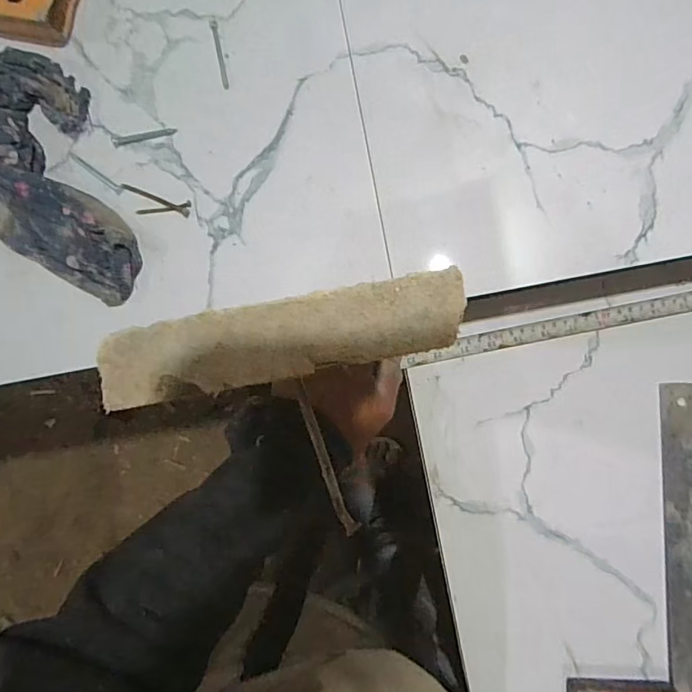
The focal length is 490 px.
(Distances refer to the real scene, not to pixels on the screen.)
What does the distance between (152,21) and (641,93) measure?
0.370 m

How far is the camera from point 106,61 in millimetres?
375

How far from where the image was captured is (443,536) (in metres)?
0.462

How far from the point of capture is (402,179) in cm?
36.0

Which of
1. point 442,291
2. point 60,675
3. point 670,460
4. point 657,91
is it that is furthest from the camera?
point 670,460

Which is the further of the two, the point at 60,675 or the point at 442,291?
the point at 60,675

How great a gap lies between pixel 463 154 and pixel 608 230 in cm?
11.8

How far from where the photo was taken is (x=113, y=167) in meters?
0.372

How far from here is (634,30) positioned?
343 millimetres

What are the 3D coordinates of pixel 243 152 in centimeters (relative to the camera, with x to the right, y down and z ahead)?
(-7.6, -14.6, 36.5)

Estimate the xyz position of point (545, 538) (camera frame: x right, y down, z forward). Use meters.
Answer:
(0.182, 0.173, 0.455)

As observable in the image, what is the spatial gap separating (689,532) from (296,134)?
475 mm

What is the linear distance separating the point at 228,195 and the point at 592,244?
0.880 ft

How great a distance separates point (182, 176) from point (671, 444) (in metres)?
0.475

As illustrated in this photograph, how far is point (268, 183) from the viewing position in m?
0.365

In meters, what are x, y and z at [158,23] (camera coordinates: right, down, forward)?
(-0.144, -0.249, 0.372)

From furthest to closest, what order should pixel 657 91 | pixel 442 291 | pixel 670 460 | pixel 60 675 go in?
pixel 670 460, pixel 657 91, pixel 60 675, pixel 442 291

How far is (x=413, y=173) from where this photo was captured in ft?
1.180

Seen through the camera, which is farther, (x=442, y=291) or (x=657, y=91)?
(x=657, y=91)

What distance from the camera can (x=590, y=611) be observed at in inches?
17.80

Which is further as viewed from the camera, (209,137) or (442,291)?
(209,137)

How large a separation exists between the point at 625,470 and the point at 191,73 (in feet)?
1.628

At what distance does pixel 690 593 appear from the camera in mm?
442
